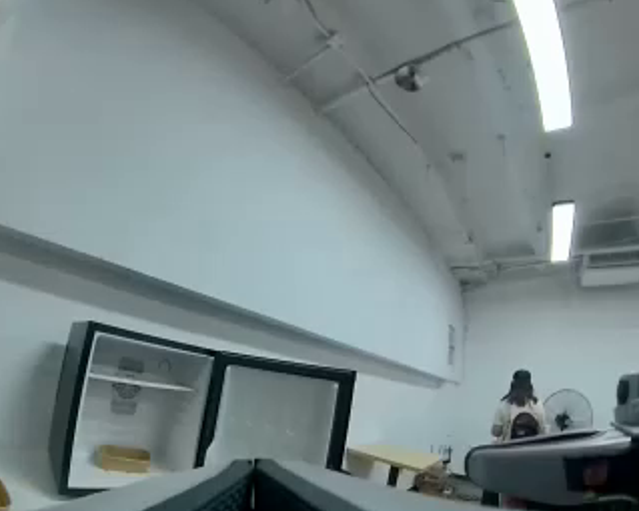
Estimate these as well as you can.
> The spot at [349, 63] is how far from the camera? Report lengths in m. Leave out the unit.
1.94
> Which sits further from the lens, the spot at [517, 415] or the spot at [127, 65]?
spot at [517, 415]
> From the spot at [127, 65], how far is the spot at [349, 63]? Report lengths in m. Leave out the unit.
1.39
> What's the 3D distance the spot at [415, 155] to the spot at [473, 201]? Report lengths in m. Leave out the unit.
1.19
